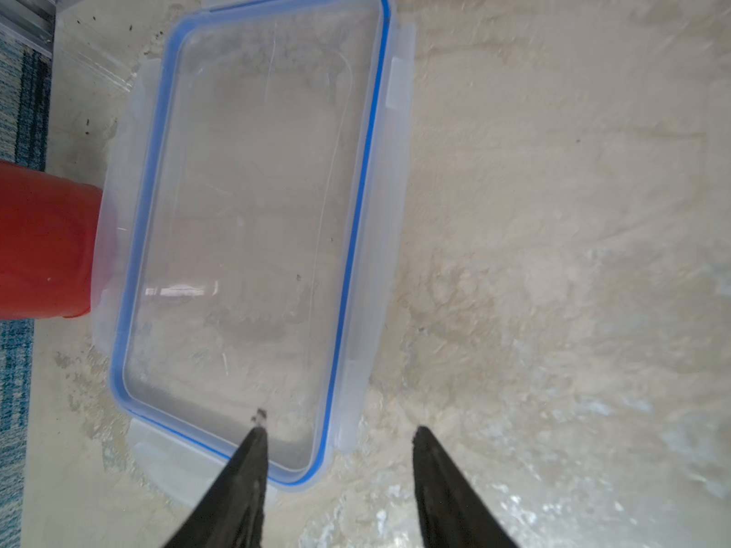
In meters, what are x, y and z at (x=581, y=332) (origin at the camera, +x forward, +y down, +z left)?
(0.126, 0.021, -0.083)

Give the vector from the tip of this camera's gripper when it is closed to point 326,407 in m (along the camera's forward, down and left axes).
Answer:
(0.057, 0.014, 0.012)

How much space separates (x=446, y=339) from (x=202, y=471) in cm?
15.6

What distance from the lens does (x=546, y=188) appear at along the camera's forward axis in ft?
0.43

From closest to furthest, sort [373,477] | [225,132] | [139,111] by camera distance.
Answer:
[373,477] < [225,132] < [139,111]

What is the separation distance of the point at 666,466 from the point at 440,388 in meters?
0.08

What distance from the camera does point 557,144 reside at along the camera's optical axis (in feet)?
0.43

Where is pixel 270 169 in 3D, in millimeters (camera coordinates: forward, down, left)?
(170, -56, 55)

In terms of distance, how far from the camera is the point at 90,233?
18.9cm

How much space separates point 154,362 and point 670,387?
25.2 cm

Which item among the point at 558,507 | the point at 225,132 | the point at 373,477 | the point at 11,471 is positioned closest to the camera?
the point at 558,507

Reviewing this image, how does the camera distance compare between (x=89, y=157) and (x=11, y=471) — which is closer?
(x=89, y=157)

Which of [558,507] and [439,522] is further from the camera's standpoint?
[558,507]

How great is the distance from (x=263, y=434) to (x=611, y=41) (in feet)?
0.61

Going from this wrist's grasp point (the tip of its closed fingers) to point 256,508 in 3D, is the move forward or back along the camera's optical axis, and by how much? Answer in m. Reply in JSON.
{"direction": "back", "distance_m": 0.030}

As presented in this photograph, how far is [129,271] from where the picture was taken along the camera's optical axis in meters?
0.20

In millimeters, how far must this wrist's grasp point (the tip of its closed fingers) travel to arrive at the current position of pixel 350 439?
60

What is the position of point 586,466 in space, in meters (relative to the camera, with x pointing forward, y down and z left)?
(0.124, 0.068, -0.083)

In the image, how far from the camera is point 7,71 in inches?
10.24

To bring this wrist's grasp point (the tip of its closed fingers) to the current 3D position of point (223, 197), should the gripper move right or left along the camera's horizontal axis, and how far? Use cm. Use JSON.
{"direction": "left", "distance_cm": 7.9}

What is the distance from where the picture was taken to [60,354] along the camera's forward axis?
0.21 meters

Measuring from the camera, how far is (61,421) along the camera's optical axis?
0.682 feet

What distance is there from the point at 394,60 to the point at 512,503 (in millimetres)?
193

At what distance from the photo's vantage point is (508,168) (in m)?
0.14

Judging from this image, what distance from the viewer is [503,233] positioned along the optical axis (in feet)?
0.45

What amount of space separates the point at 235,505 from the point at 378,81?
168mm

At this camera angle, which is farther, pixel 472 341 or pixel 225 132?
pixel 225 132
